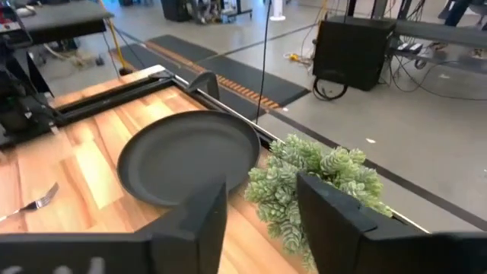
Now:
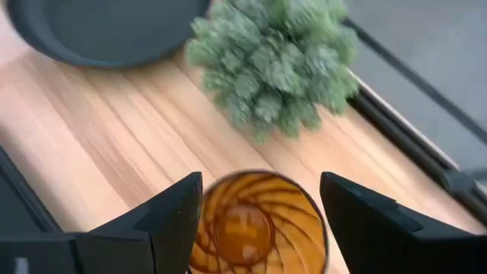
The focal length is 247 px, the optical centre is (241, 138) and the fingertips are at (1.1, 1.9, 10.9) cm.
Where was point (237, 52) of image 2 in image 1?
[286, 189]
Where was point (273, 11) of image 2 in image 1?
[311, 160]
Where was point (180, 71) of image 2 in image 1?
[235, 210]
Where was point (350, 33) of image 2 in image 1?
[372, 170]
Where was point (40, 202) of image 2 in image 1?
out of view
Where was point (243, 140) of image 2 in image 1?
[293, 272]
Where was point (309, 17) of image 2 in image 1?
[337, 162]
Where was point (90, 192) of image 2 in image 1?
out of view
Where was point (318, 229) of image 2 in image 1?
out of view
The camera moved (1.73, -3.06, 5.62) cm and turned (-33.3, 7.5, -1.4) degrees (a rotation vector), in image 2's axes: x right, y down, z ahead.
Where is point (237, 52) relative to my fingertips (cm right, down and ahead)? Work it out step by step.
Match in image 1: (286, 189)
Lens distortion: small, but the shift is too small to rely on once the turn is undone
Estimated depth ≈ 19.2 cm
Right of the camera = (x - centre x) * depth / focal length = (237 - 241) * 19.2 / 247 = -0.3 cm
Down from the camera = (y - centre y) * depth / focal length = (52 - 138) * 19.2 / 247 = -6.7 cm
Offset = (right, down, depth) - fingertips = (-0.3, -6.7, 19.2) - (1.1, 1.9, 10.9) = (-1.4, -8.6, 8.3) cm
Would the fingertips close on that exact spot? no
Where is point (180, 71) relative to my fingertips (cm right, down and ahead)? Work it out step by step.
Match in image 1: (235, 210)
Lens distortion: small
With the camera's turn undone = (235, 210) rotated by (33.3, -7.5, 1.4) degrees = (201, 61)
Parallax in x = 201 - 180 = 21 px
Pixels from centre = 201 - 241 = -40 px
Depth = (focal length * move right - pixels from centre * move ahead) / parallax = (247 * 1.73 - (-40) * 5.62) / 21 = (427.31 - (-224.8)) / 21 = 652.11 / 21 = 31.1 cm
Right of the camera = (x - centre x) * depth / focal length = (180 - 241) * 31.1 / 247 = -7.7 cm
Down from the camera = (y - centre y) * depth / focal length = (71 - 138) * 31.1 / 247 = -8.4 cm
Offset = (right, down, depth) - fingertips = (-7.7, -8.4, 31.1) - (1.1, 1.9, 10.9) = (-8.8, -10.3, 20.2) cm
Would the fingertips close on that exact spot? no
